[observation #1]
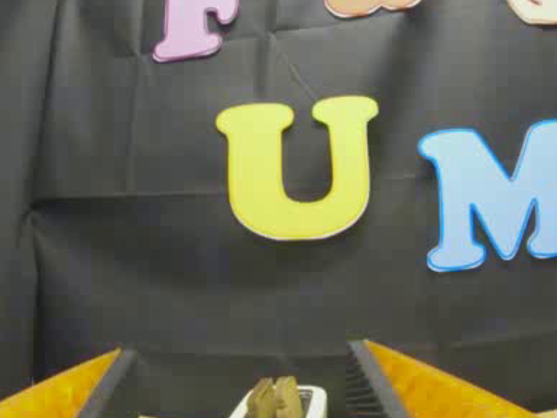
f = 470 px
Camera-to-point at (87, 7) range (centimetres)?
120.5 cm from the camera.

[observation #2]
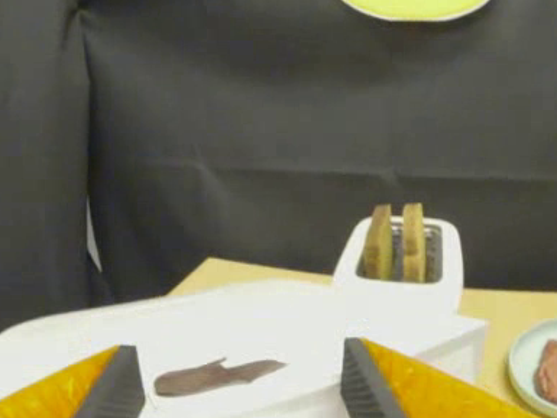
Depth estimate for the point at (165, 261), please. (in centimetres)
95.0 cm from the camera.

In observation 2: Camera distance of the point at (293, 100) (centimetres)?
That's 72.9 cm.

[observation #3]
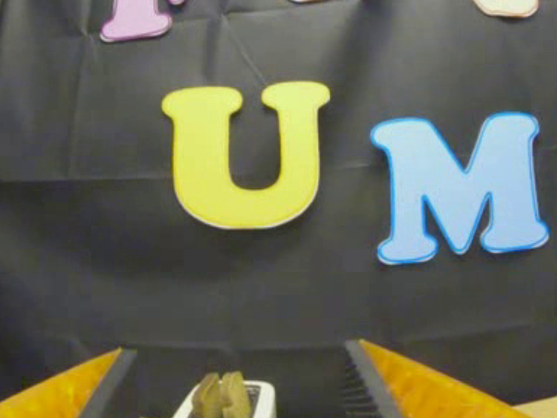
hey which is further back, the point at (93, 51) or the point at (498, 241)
The point at (93, 51) is deeper.

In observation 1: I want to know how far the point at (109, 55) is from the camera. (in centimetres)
Looks like 115.5 cm.

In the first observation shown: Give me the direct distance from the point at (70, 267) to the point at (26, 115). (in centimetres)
Straight line: 49.7 cm.

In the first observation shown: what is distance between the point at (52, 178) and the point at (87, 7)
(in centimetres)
Roughly 61.8 cm in a straight line.

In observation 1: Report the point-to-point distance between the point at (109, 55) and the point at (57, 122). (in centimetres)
Looks like 26.0 cm.

